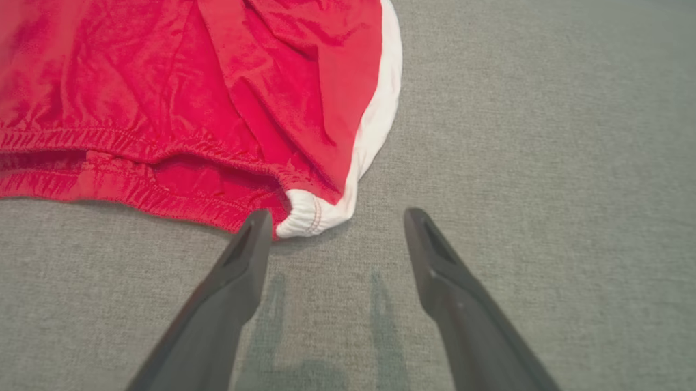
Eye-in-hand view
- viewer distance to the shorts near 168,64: 198 millimeters.
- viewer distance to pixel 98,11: 196 millimeters.
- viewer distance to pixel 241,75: 180 millimeters.
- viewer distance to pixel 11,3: 194 millimeters.
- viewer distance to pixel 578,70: 239 millimeters.
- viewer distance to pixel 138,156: 160 millimeters.
